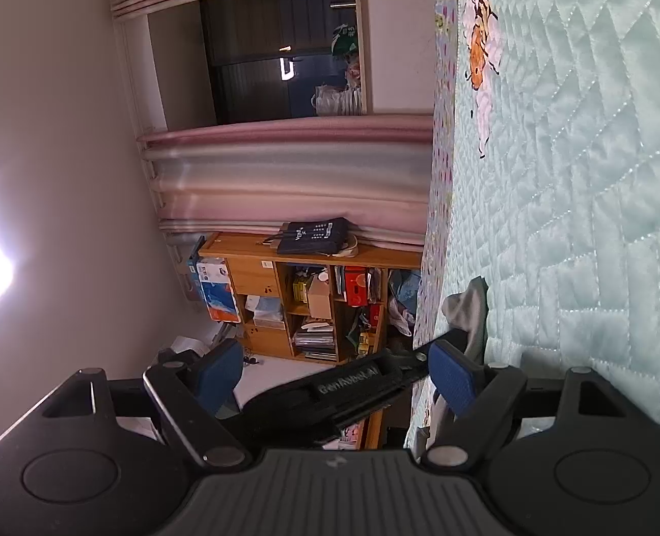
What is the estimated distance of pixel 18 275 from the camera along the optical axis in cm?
154.8

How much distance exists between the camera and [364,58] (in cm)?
184.9

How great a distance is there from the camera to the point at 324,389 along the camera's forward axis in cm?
17.4

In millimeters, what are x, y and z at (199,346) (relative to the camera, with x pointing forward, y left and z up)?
(2845, 1028, -621)

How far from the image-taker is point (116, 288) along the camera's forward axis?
2360 mm

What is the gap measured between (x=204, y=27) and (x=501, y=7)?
3229mm

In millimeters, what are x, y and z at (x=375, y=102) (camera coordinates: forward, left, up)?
(1979, -252, 928)

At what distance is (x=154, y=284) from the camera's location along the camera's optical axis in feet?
9.04

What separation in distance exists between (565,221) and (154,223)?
117.63 inches

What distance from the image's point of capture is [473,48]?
268 mm

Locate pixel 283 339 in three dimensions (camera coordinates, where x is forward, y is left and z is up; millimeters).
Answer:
(2784, 347, -529)

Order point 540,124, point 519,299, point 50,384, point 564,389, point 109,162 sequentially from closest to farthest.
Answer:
point 564,389
point 540,124
point 519,299
point 50,384
point 109,162

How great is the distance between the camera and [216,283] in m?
2.58

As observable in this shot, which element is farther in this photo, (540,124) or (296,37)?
(296,37)

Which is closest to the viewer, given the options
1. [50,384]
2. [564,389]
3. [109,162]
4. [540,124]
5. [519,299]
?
[564,389]

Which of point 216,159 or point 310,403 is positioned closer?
point 310,403

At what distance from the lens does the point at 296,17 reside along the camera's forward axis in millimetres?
2367

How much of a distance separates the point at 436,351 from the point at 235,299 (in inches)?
102.82

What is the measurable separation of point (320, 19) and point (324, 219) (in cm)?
149.0

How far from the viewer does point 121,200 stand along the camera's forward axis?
91.94 inches

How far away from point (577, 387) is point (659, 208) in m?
0.04

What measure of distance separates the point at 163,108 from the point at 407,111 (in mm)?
1661

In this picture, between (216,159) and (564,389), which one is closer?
(564,389)
